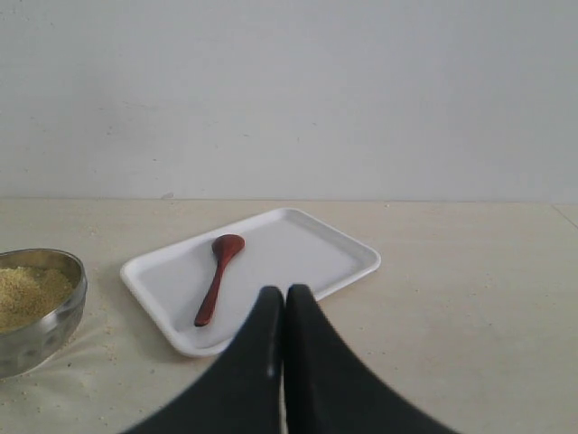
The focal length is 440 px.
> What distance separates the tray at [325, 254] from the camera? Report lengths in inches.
21.8
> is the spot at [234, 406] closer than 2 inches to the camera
no
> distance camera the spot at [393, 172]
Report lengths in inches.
26.6
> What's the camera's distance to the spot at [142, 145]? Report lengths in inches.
26.8
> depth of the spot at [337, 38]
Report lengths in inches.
23.5
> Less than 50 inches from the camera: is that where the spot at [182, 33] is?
yes
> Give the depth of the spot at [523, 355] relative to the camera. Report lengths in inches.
15.8
